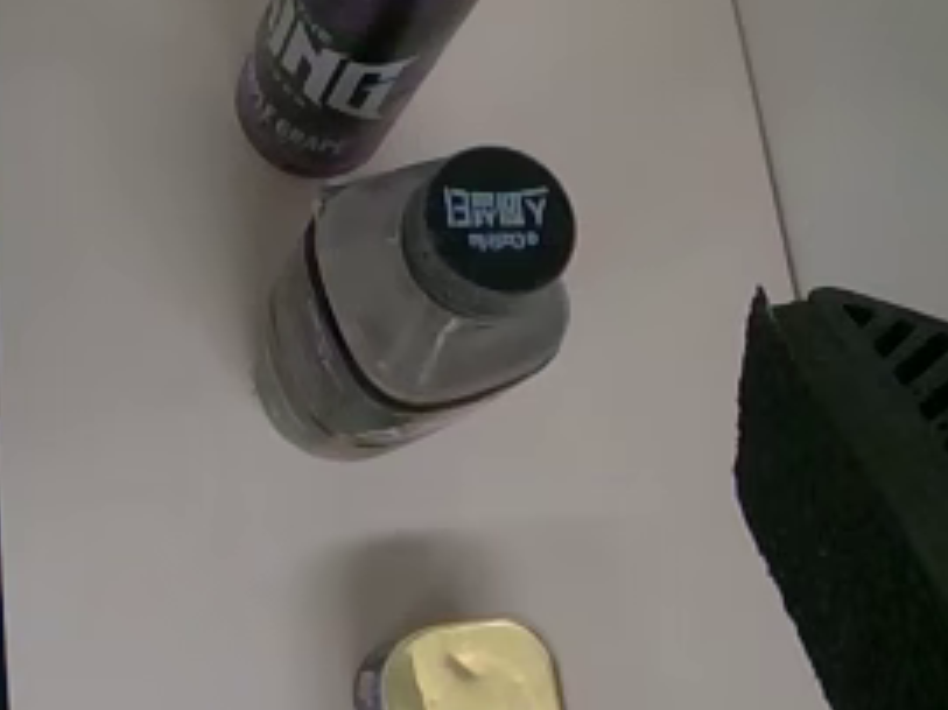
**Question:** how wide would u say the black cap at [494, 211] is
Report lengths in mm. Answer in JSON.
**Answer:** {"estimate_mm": 38}

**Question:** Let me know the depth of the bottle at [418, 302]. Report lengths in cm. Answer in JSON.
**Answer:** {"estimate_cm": 34}

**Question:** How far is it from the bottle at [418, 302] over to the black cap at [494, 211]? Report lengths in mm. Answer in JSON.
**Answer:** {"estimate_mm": 31}

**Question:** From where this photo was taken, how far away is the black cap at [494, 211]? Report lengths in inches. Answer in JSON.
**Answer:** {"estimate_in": 13}

